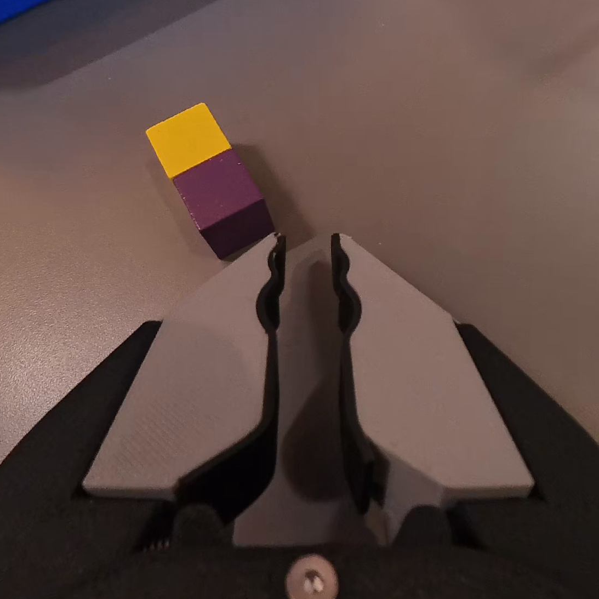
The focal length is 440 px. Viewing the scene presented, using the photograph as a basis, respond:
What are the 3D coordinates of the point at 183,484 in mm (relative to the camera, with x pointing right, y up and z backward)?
(-17, -27, -66)

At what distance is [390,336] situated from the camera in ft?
0.301

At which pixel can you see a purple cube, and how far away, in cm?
(225, 201), 15.2 cm

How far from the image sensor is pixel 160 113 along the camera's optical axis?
0.651 feet

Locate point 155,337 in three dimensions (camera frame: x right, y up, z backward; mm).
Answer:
(-29, -7, -92)

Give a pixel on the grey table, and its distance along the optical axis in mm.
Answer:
(496, 124), 179 mm

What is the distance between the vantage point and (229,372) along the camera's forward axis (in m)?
0.083

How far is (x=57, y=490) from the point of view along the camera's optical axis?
0.065 meters

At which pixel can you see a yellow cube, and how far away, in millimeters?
[187, 138], 162 millimeters

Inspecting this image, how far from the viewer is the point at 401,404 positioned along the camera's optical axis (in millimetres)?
77

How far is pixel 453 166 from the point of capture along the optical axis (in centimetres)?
17.5

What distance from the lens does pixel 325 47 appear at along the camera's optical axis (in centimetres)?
20.1

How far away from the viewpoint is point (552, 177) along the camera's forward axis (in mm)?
169
